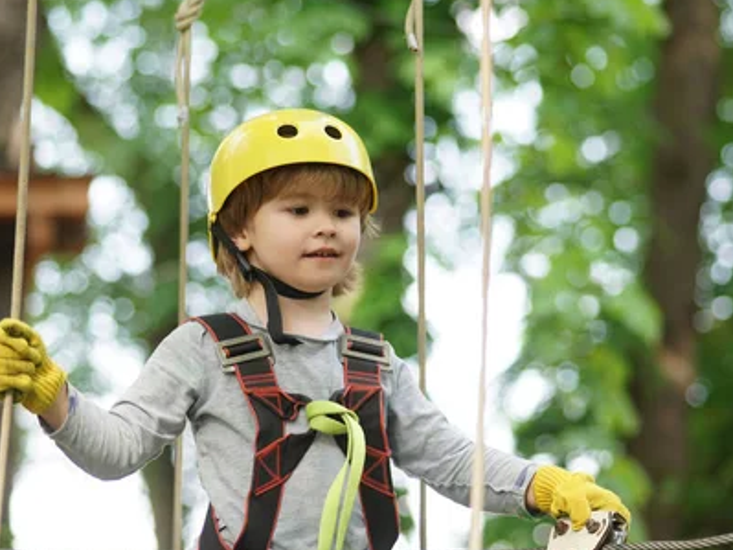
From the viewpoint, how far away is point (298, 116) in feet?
13.3

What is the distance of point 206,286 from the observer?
52.9 feet

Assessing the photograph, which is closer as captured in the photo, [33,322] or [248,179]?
[248,179]

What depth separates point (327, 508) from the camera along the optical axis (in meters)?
3.69

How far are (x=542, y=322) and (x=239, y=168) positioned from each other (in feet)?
26.2

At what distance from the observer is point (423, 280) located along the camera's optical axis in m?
4.37

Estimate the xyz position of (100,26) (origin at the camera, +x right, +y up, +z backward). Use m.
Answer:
(-1.61, 1.50, -17.50)

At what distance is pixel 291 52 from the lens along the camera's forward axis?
11.2 metres

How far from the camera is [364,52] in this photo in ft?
39.7

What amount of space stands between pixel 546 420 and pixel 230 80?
2328 millimetres

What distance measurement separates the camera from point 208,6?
510 inches

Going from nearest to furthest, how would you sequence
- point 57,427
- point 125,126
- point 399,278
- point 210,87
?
1. point 57,427
2. point 399,278
3. point 210,87
4. point 125,126

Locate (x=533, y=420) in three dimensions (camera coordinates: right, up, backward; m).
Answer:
(0.76, -0.66, -13.22)

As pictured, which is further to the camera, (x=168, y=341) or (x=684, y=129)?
(x=684, y=129)

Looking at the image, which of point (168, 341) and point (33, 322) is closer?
point (168, 341)

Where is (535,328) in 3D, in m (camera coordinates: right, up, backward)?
(0.70, -0.22, -11.99)

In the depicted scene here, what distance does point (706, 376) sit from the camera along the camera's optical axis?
63.1 feet

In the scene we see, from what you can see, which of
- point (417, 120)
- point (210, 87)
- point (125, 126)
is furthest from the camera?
point (125, 126)

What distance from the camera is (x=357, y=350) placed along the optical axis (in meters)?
4.06

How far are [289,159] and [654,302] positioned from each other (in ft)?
36.8

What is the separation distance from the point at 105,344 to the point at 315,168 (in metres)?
14.9

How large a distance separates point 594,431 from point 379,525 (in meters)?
8.66

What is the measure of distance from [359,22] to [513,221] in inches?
60.5
